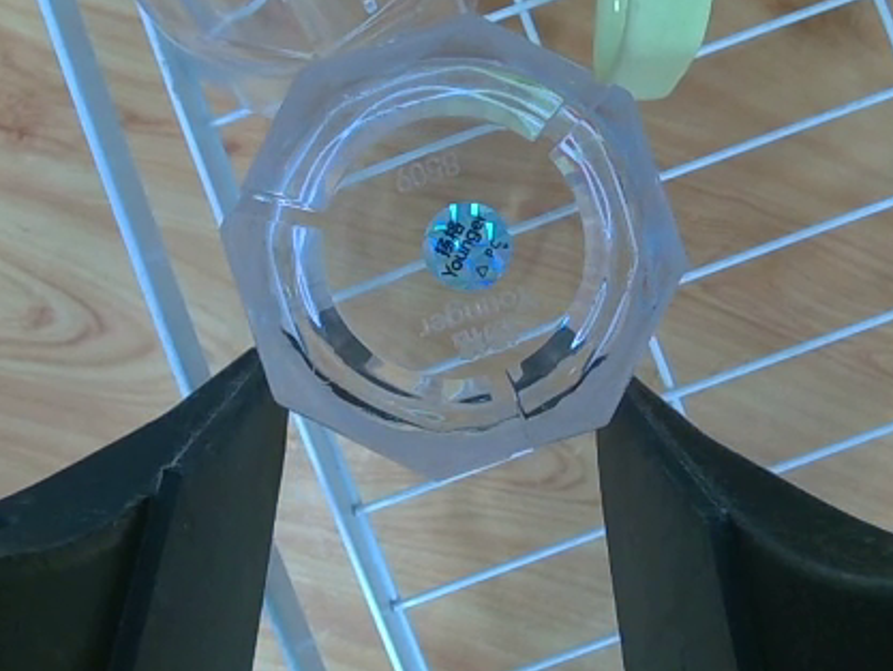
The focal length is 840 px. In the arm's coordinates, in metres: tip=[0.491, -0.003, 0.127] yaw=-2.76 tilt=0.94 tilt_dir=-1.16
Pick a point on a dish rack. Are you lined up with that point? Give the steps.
Dish rack: at (202, 123)
Where the gripper would land if lowered straight down: (446, 383)
Error right in the image: about -0.065 m
Error up in the image: about 0.060 m
Image right, in the arm's axes = (cos(yaw), sin(yaw)) = (cos(-2.76), sin(-2.76)) = (-0.928, -0.372)
Image up, in the arm's axes = (-sin(yaw), cos(yaw)) = (0.372, -0.928)
Move = error right * image right + error up * image up = -0.065 * (-0.928, -0.372) + 0.060 * (0.372, -0.928) = (0.083, -0.032) m
Goal = tip + move = (0.491, -0.003) + (0.083, -0.032) = (0.574, -0.035) m
Distance to move = sqrt(0.083^2 + (-0.032)^2) = 0.089 m
Lined up (within 0.02 m)? 0.089 >= 0.02, so no
